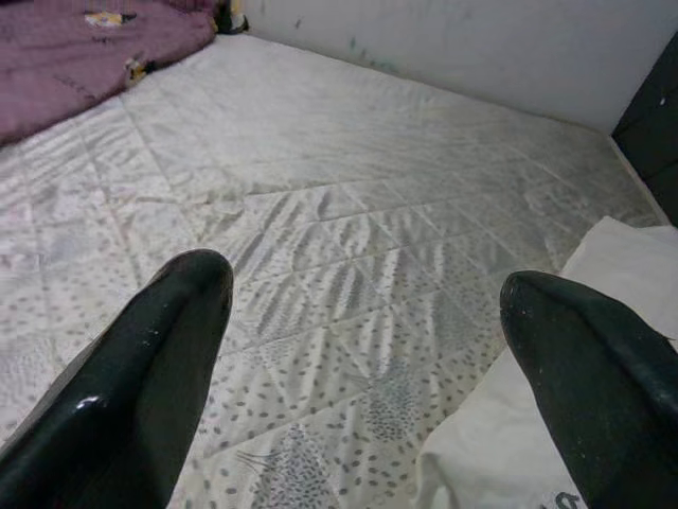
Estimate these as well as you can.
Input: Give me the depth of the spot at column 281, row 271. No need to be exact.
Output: about 60 centimeters
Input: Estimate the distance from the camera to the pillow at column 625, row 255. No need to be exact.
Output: about 61 centimeters
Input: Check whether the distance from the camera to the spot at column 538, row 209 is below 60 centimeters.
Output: no
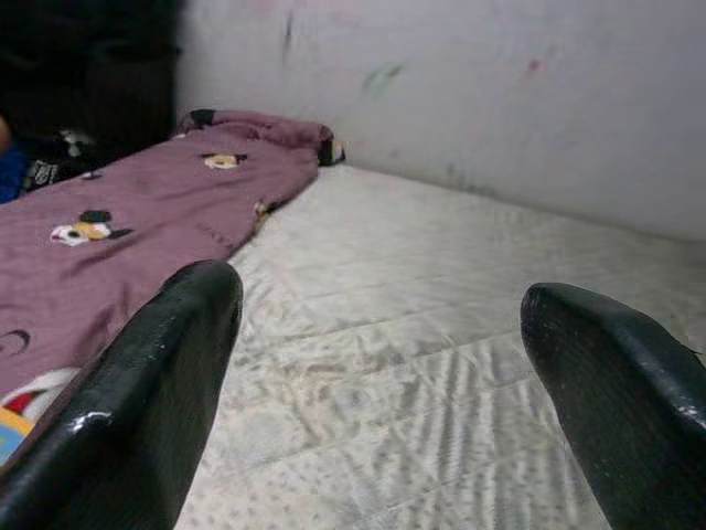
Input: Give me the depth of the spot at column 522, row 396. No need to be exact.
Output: about 65 centimeters
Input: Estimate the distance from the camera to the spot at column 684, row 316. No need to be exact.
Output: about 92 centimeters
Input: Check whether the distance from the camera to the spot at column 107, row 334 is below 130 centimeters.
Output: yes
